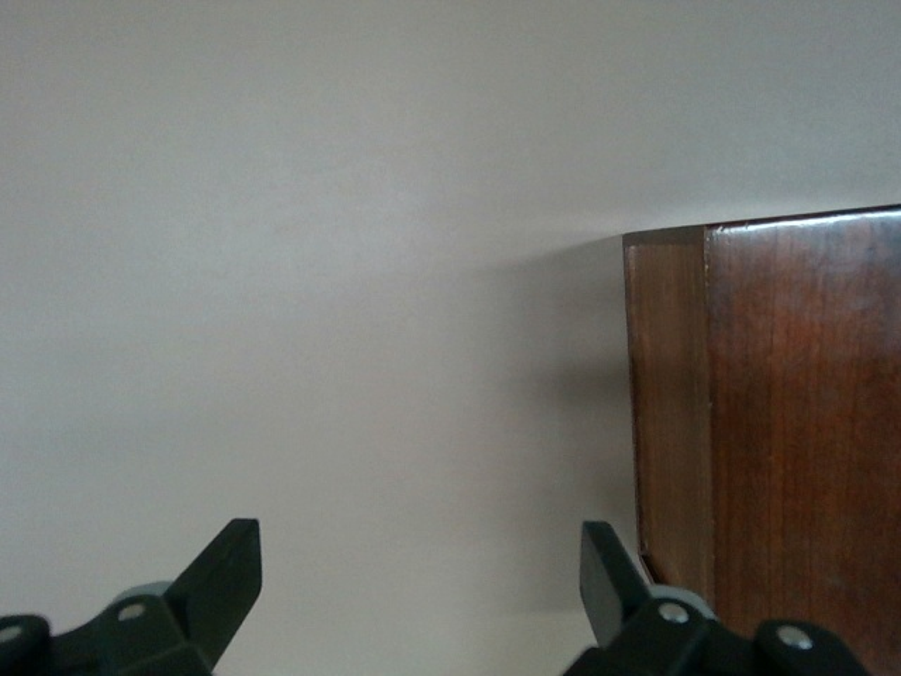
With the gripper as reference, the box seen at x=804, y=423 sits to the right.
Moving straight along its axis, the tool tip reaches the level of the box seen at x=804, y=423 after 180 millimeters.
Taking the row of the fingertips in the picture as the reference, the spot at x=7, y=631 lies below it.
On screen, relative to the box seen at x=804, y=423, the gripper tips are lower.
